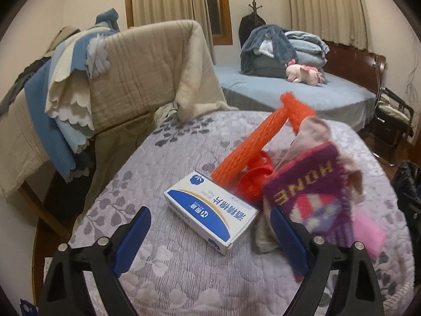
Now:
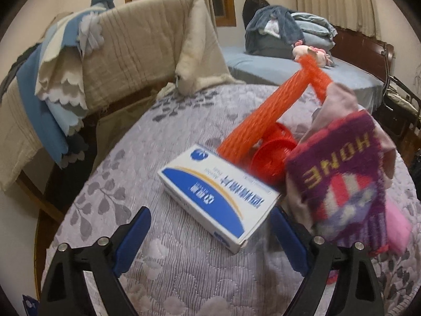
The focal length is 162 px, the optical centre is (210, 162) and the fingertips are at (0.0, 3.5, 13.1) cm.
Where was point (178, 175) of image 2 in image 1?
[180, 195]
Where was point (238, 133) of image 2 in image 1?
[228, 163]
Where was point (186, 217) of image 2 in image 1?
[186, 228]
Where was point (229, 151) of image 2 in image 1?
[220, 177]
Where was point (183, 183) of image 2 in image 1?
[184, 202]
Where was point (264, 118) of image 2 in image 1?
[247, 151]
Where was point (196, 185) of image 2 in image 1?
[194, 203]
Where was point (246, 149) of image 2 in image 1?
[234, 175]
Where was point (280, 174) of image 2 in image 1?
[260, 194]
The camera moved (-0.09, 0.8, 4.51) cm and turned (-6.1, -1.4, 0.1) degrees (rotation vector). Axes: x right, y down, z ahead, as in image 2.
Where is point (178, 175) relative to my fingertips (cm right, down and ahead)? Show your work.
Same point in image 1: (180, 195)
Lens distortion: small
Without the rotation = (180, 195) rotated by (6.1, 1.4, -0.1) degrees = (185, 177)
Parallax in x = 185 - 178 = 7 px, too small to triangulate
Depth by eye ~ 14.6 cm
Right of the camera = (x - centre x) * depth / focal length = (178 - 210) * 14.6 / 162 = -2.9 cm
Down from the camera = (y - centre y) * depth / focal length = (175 - 162) * 14.6 / 162 = 1.2 cm
From the fingertips = (right, down, depth) - fingertips = (-2.9, 1.2, 14.6) - (0.0, 3.5, 13.1) = (-2.9, -2.3, 1.5) cm
Between the fingers? no
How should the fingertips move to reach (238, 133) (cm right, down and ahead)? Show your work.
Same point in image 1: (228, 163)
Lens distortion: small
Without the rotation = (228, 163) rotated by (6.1, 1.4, -0.1) degrees = (232, 146)
Parallax in y = 146 - 133 = 13 px
Pixels from centre = 146 - 162 = -16 px
Depth = (focal length * move down - pixels from centre * move ahead) / parallax = (162 * 0.8 - (-16) * 4.51) / 13 = (129.6 - (-72.16)) / 13 = 201.76 / 13 = 15.5 cm
Right of the camera = (x - centre x) * depth / focal length = (238 - 210) * 15.5 / 162 = 2.7 cm
Down from the camera = (y - centre y) * depth / focal length = (133 - 162) * 15.5 / 162 = -2.8 cm
From the fingertips = (right, down, depth) - fingertips = (2.7, -2.8, 15.5) - (0.0, 3.5, 13.1) = (2.7, -6.3, 2.4) cm
Between the fingers? no
